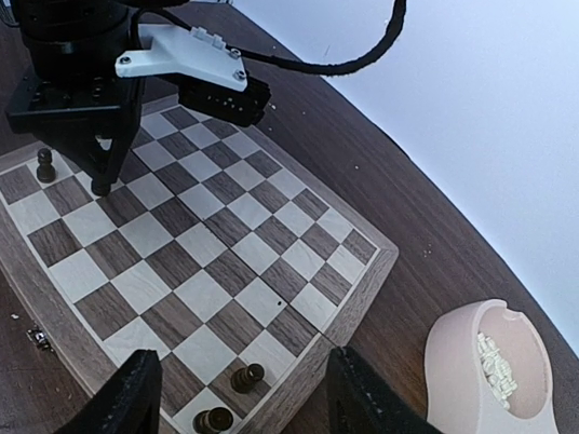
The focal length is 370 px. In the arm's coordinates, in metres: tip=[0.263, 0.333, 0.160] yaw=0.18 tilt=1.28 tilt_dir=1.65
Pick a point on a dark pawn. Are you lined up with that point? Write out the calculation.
Dark pawn: at (217, 420)
Spot straight below the gripper: (175, 426)
Error right in the image ≈ 0.016 m
Error up in the image ≈ 0.001 m
Image right, in the arm's axes = (cos(yaw), sin(yaw)) = (cos(0.18), sin(0.18)) = (0.984, 0.179)
Image up, in the arm's axes = (-sin(yaw), cos(yaw)) = (-0.179, 0.984)
Move = error right * image right + error up * image up = 0.016 * (0.984, 0.179) + 0.001 * (-0.179, 0.984) = (0.016, 0.004) m
Target = tip + move = (0.263, 0.333) + (0.016, 0.004) = (0.279, 0.337) m
Distance to move = sqrt(0.016^2 + 0.004^2) = 0.016 m
Lined up (within 0.02 m)? 0.016 < 0.02, so yes
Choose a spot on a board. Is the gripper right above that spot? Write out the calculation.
Board: at (217, 260)
Spot straight below the gripper: (175, 426)
Error right in the image ≈ 0.020 m
Error up in the image ≈ 0.121 m
Image right, in the arm's axes = (cos(yaw), sin(yaw)) = (cos(0.18), sin(0.18)) = (0.984, 0.179)
Image up, in the arm's axes = (-sin(yaw), cos(yaw)) = (-0.179, 0.984)
Move = error right * image right + error up * image up = 0.020 * (0.984, 0.179) + 0.121 * (-0.179, 0.984) = (-0.002, 0.123) m
Target = tip + move = (0.263, 0.333) + (-0.002, 0.123) = (0.261, 0.456) m
Distance to move = sqrt((-0.002)^2 + 0.123^2) = 0.123 m
Lined up (within 0.02 m)? 0.123 >= 0.02, so no
